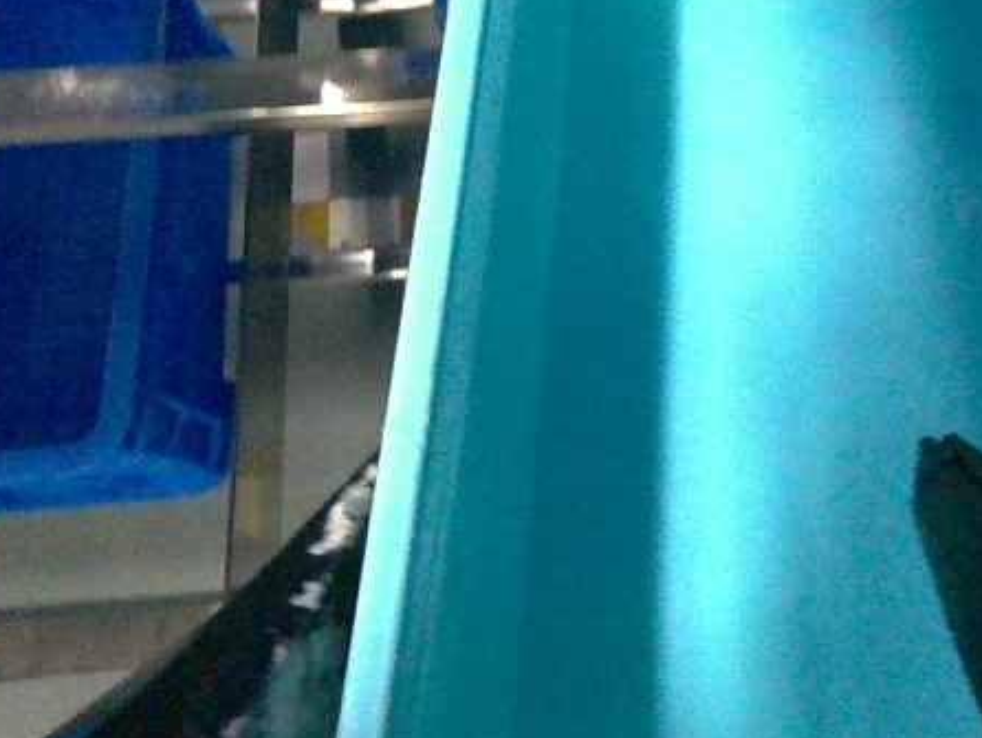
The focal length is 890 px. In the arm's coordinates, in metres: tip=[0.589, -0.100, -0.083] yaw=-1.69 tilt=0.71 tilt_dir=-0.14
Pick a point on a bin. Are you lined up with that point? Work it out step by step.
Bin: at (857, 111)
Spot straight below the gripper: (622, 455)
Offset right in the picture ≈ 0.056 m
Offset up in the picture ≈ 0.076 m
Picture right, in the arm's axes = (cos(yaw), sin(yaw)) = (cos(-1.69), sin(-1.69)) = (-0.119, -0.993)
Picture up, in the arm's axes = (-sin(yaw), cos(yaw)) = (0.993, -0.119)
Move = offset right × picture right + offset up × picture up = 0.056 × (-0.119, -0.993) + 0.076 × (0.993, -0.119) = (0.069, -0.065) m
Goal = tip + move = (0.589, -0.100) + (0.069, -0.065) = (0.658, -0.165) m
Length of the move = √(0.069² + (-0.065)²) = 0.095 m
Lined up (within 0.02 m)? 0.095 ≥ 0.02, so no
